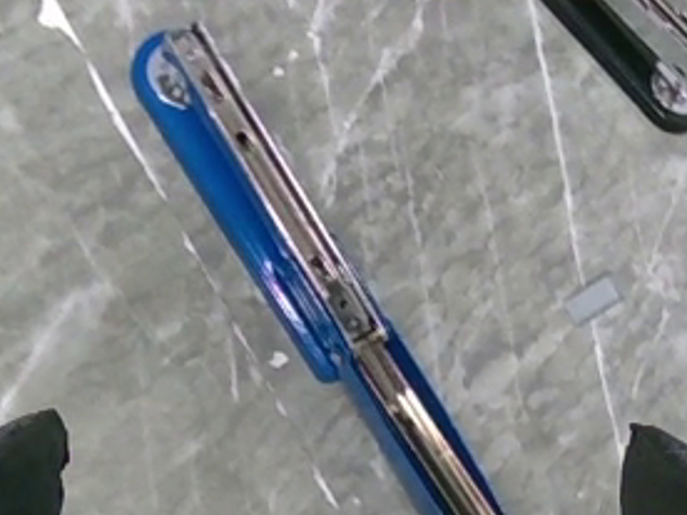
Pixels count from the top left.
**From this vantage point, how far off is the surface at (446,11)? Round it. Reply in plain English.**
From the viewpoint of this photo, the surface at (446,11) is 44 cm away.

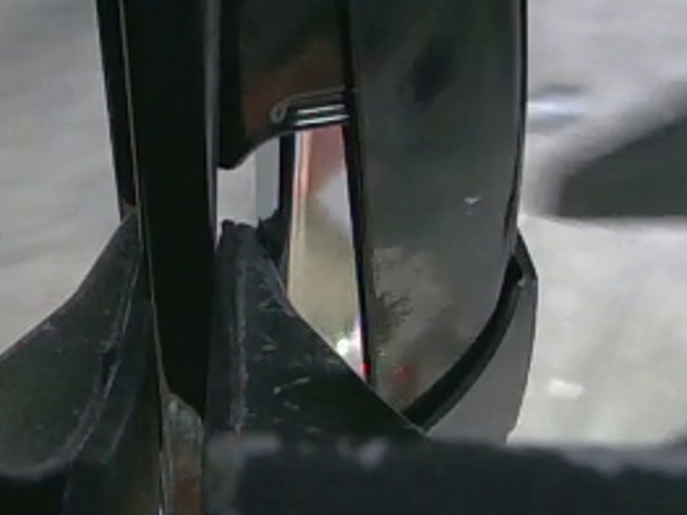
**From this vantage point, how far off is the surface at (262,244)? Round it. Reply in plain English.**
From the viewpoint of this photo, the surface at (262,244) is 13 cm away.

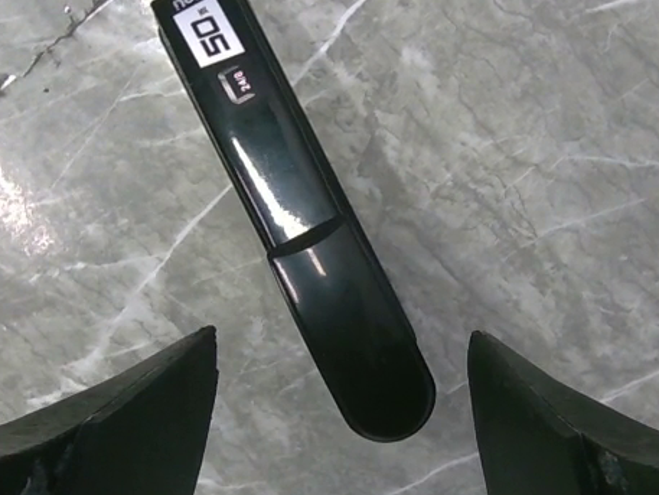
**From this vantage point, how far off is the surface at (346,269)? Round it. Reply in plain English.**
From the viewpoint of this photo, the surface at (346,269) is 16 cm away.

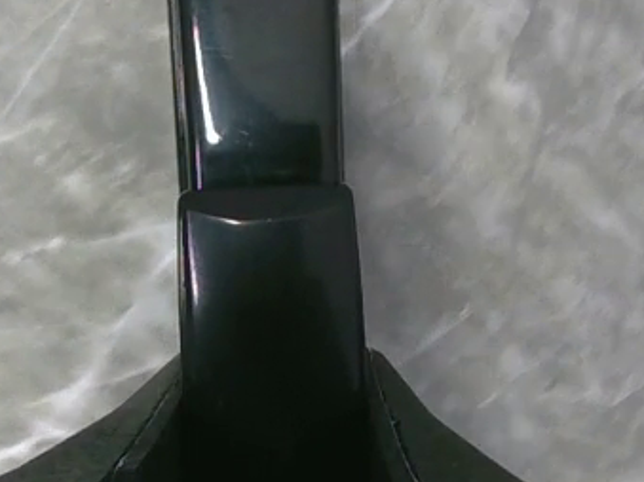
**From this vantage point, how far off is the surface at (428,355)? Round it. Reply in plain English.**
From the viewpoint of this photo, the surface at (428,355) is 19 cm away.

